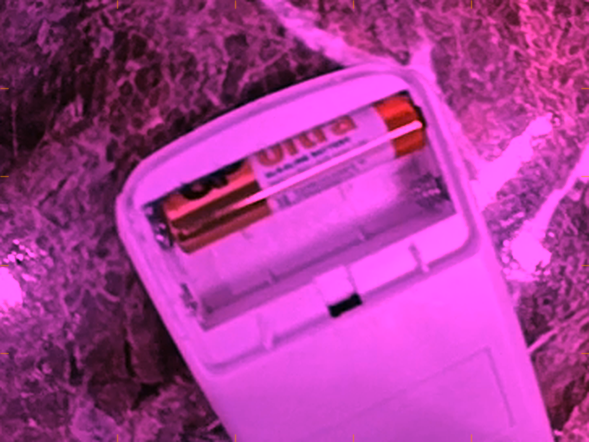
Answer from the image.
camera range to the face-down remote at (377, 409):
8.7 centimetres
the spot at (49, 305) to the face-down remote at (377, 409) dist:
6.2 centimetres
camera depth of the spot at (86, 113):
9.2 centimetres
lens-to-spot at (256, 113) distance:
8.5 centimetres
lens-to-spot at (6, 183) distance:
9.2 centimetres
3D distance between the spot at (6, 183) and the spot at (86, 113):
2.0 centimetres
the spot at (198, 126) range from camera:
9.5 centimetres
